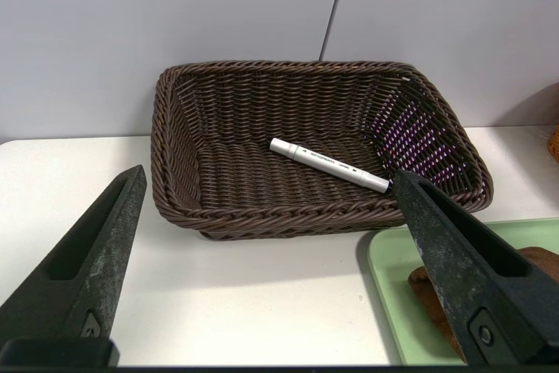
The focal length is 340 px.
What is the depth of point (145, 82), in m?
0.374
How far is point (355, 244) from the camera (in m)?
0.357
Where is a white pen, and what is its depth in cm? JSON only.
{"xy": [295, 152], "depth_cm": 39.4}
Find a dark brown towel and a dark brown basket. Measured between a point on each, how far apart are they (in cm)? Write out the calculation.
Dark brown towel: at (550, 262), depth ≈ 28.4 cm
Dark brown basket: at (364, 112), depth ≈ 41.5 cm
Gap in the image plane ≈ 19.5 cm
Depth gap = 41.5 − 28.4 = 13.1 cm
Total distance = √(gap in the image plane² + depth gap²) = √(19.5² + 13.1²) = 23.5 cm
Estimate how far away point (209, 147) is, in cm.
41.1
